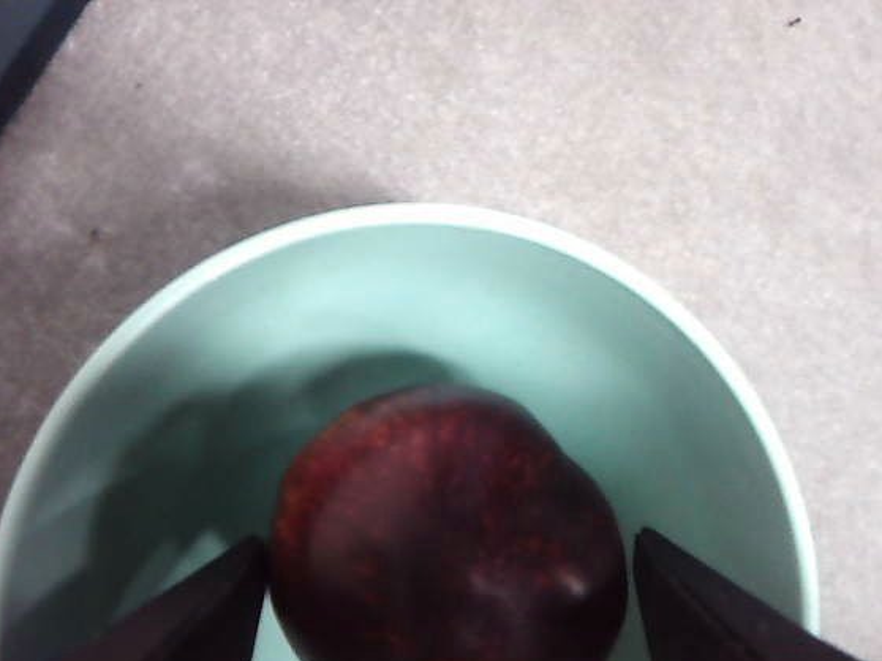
In camera terms, does the TCP go up or down to point at the bowl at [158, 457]?
Answer: up
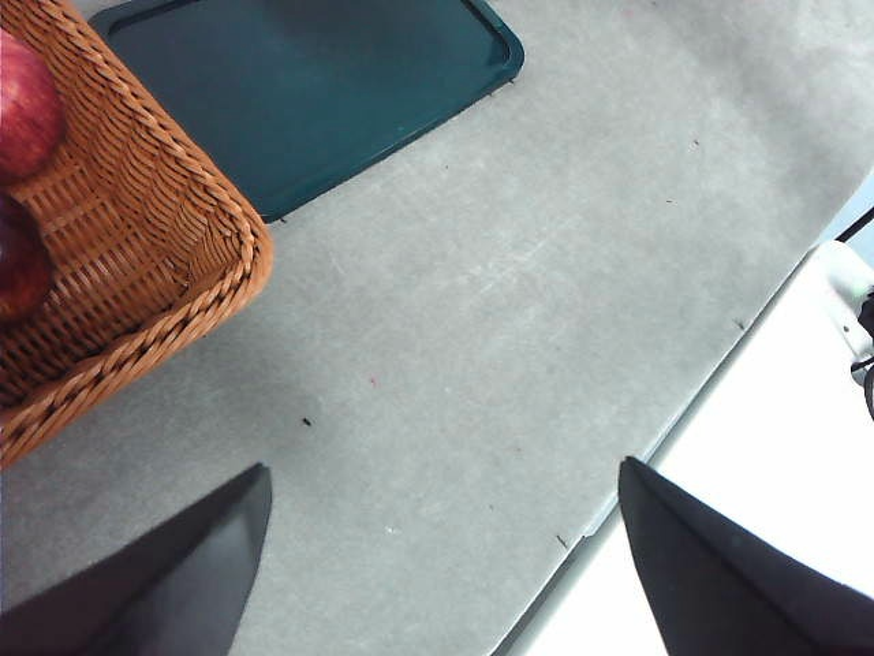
In camera terms, does the TCP go up or down to point at the red apple at [32, 110]?
Answer: up
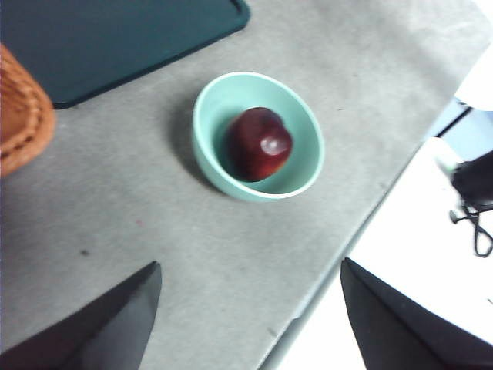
In camera terms, does the TCP go up or down to point at the pale green ceramic bowl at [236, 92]?
Answer: up
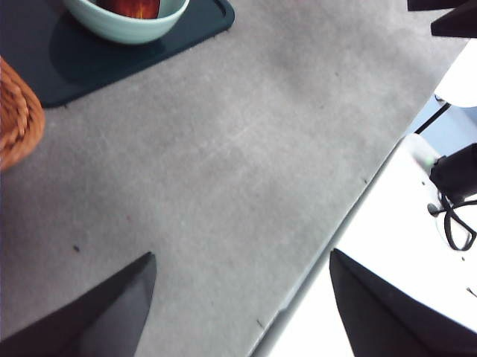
In camera terms, does the TCP go up or down to point at the dark tray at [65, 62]?
Answer: up
